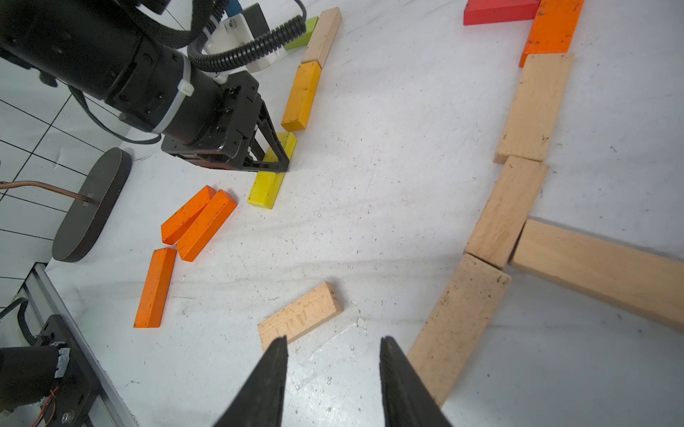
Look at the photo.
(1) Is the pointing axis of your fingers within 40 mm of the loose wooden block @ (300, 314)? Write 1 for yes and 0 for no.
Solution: 0
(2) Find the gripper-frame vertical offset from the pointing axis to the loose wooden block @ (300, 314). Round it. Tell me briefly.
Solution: The gripper should go 7 cm down.
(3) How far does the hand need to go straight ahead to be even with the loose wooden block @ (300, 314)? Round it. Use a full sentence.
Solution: The forward offset of the loose wooden block @ (300, 314) from the gripper's fingertips along the approach axis is 8 cm.
